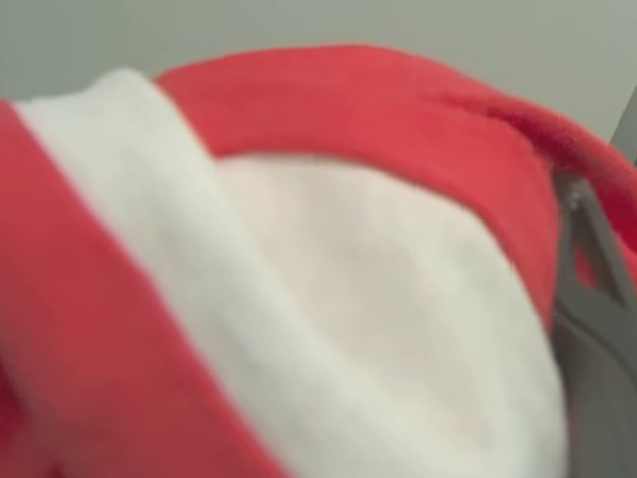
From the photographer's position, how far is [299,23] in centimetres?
70.1

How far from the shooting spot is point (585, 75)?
0.658m

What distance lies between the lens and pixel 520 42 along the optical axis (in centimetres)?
65.8

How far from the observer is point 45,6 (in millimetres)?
755

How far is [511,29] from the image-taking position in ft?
2.146
